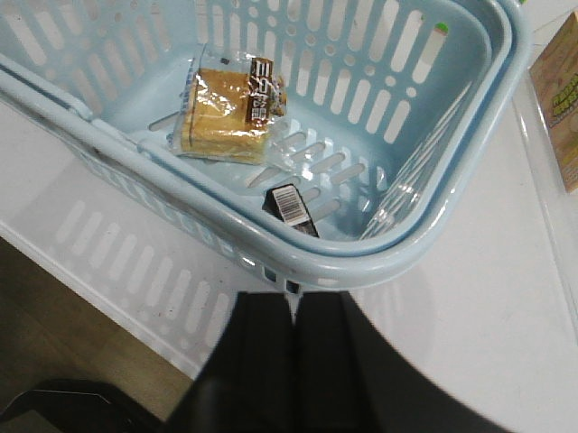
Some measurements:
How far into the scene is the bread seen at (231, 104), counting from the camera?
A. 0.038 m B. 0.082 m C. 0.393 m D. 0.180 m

C.

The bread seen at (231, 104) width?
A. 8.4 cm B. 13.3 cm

A.

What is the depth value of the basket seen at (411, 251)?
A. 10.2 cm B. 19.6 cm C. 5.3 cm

B.

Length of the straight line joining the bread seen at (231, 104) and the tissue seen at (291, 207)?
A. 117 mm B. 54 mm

A.

